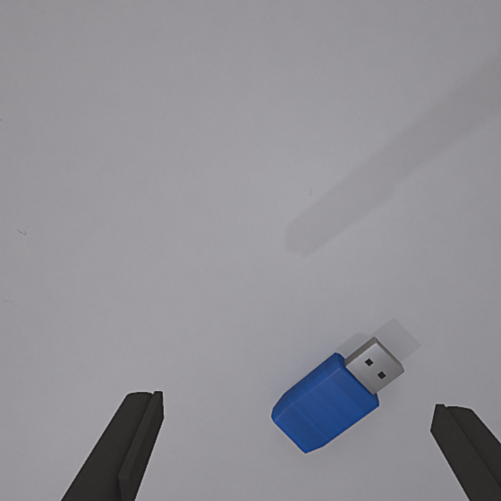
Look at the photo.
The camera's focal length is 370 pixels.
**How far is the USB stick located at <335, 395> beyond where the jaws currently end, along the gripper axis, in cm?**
Roughly 2.1 cm.

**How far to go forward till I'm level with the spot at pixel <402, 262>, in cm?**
Roughly 3.1 cm.

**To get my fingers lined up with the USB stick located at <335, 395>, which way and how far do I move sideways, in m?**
Right by 0.014 m.

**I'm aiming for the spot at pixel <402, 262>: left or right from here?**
Right.

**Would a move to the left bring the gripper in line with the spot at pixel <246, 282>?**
Yes.

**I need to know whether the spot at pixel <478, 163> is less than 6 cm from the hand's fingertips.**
No.

